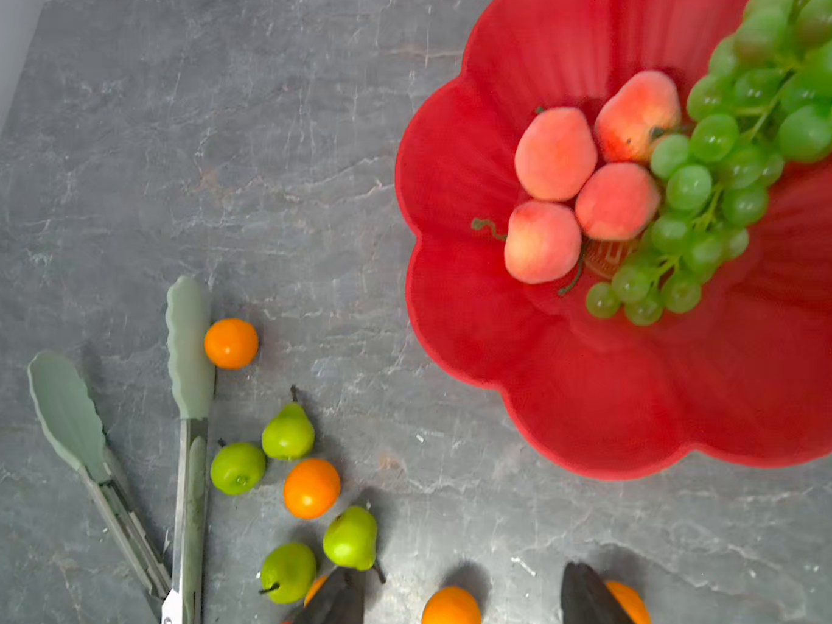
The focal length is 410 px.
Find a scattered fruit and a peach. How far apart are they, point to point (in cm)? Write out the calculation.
Scattered fruit: at (450, 621), depth ≈ 21.7 cm
Peach: at (555, 160), depth ≈ 20.6 cm
Difference across the image ≈ 22.9 cm
Depth difference = 21.7 - 20.6 = 1.1 cm
Straight-line distance = sqrt(difference across the image^2 + depth difference^2) = sqrt(22.9^2 + 1.1^2) = 22.9 cm
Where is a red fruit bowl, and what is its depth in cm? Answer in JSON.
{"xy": [754, 380], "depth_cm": 19.5}
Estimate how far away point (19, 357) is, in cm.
35.8
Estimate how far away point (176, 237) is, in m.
0.327
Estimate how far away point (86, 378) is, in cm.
33.5
